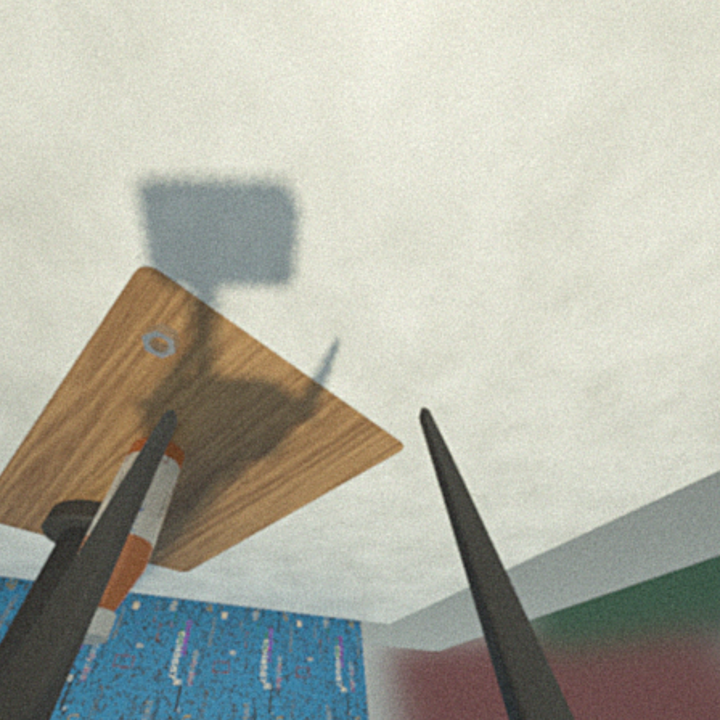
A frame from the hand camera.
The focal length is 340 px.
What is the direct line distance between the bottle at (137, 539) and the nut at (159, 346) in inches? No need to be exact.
about 5 inches
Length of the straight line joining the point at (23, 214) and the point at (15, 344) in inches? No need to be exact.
about 4 inches
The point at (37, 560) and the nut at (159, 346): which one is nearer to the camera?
the nut at (159, 346)
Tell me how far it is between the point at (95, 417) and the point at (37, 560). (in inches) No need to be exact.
about 13 inches
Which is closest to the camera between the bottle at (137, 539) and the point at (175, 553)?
the bottle at (137, 539)
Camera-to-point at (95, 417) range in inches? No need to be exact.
about 10 inches
